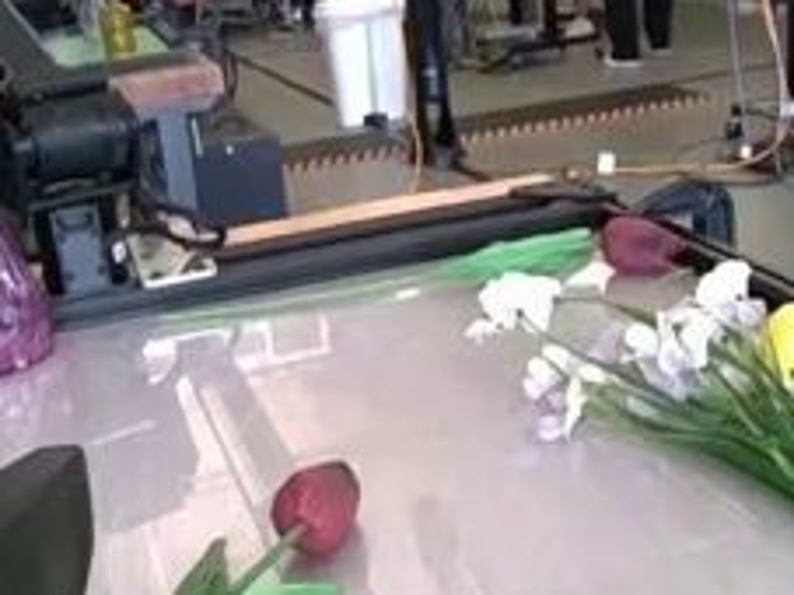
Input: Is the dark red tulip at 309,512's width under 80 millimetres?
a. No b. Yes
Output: b.
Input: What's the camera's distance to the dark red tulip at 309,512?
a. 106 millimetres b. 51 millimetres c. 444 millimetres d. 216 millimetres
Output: c.
